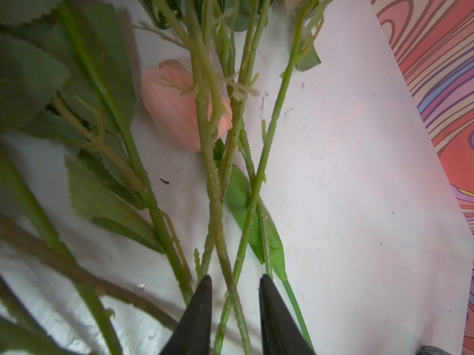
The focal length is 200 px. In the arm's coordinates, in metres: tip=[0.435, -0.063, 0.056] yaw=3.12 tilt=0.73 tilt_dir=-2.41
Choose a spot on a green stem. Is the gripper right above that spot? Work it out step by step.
Green stem: at (181, 272)
Where the gripper would land: (218, 276)
Error right in the image ≈ -0.019 m
Error up in the image ≈ 0.005 m
Image right, in the arm's axes = (cos(yaw), sin(yaw)) = (cos(3.12), sin(3.12)) = (-1.000, 0.022)
Image up, in the arm's axes = (-sin(yaw), cos(yaw)) = (-0.022, -1.000)
Move = error right × image right + error up × image up = -0.019 × (-1.000, 0.022) + 0.005 × (-0.022, -1.000) = (0.019, -0.005) m
Target = tip + move = (0.435, -0.063) + (0.019, -0.005) = (0.454, -0.068) m
Distance to move = √(0.019² + (-0.005)²) = 0.01965 m
Lined up (within 0.02 m)? 0.01965 < 0.02, so yes
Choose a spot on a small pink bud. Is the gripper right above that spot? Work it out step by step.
Small pink bud: at (167, 94)
Where the gripper would land: (218, 276)
Error right in the image ≈ -0.028 m
Error up in the image ≈ 0.084 m
Image right, in the arm's axes = (cos(yaw), sin(yaw)) = (cos(3.12), sin(3.12)) = (-1.000, 0.022)
Image up, in the arm's axes = (-sin(yaw), cos(yaw)) = (-0.022, -1.000)
Move = error right × image right + error up × image up = -0.028 × (-1.000, 0.022) + 0.084 × (-0.022, -1.000) = (0.026, -0.085) m
Target = tip + move = (0.435, -0.063) + (0.026, -0.085) = (0.461, -0.148) m
Distance to move = √(0.026² + (-0.085)²) = 0.089 m
Lined up (within 0.02 m)? 0.089 ≥ 0.02, so no
